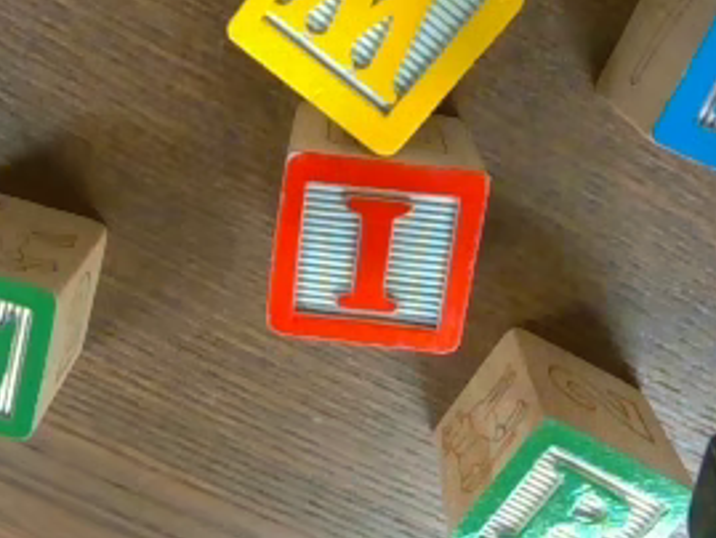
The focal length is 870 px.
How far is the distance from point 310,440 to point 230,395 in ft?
0.063

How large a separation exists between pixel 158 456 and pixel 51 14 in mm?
93

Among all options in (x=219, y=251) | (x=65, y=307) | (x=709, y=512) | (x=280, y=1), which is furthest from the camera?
(x=219, y=251)

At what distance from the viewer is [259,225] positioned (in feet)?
0.530

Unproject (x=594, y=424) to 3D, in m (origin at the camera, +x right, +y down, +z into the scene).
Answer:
(0.038, 0.025, 0.150)

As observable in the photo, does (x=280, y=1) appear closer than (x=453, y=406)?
Yes

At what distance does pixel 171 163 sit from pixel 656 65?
83 millimetres

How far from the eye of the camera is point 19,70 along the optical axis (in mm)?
149

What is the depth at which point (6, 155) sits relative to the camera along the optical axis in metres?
0.156

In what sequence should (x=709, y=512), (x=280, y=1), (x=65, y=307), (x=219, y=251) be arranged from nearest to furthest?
(x=709, y=512)
(x=280, y=1)
(x=65, y=307)
(x=219, y=251)

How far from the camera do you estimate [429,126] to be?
0.470ft

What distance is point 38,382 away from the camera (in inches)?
5.55

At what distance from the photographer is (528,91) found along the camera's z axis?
0.497 ft

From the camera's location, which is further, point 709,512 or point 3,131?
point 3,131

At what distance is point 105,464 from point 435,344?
8.6 cm

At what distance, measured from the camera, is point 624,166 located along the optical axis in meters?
0.157

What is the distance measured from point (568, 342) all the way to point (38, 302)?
98 mm

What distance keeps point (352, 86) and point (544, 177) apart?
0.051m

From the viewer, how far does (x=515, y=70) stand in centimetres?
15.0

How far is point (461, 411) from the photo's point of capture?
0.171 meters

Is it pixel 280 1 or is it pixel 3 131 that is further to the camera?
pixel 3 131

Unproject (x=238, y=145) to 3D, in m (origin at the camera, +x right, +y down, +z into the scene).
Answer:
(-0.022, -0.023, 0.155)

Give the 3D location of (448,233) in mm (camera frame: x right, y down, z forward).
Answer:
(13, -6, 130)
